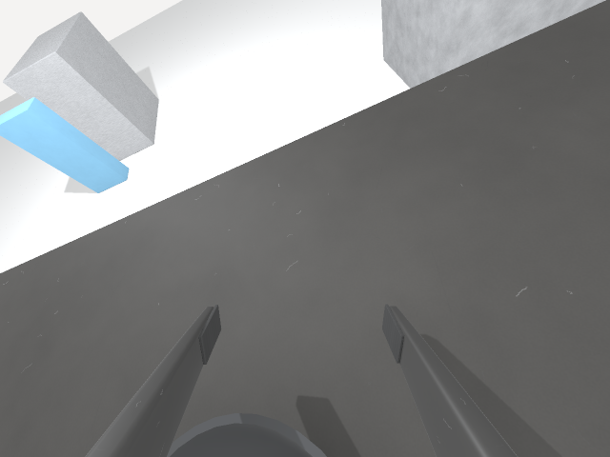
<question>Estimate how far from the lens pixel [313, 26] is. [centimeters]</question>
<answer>185.0 centimeters.</answer>
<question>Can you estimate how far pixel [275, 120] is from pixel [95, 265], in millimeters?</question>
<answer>1417 millimeters.</answer>
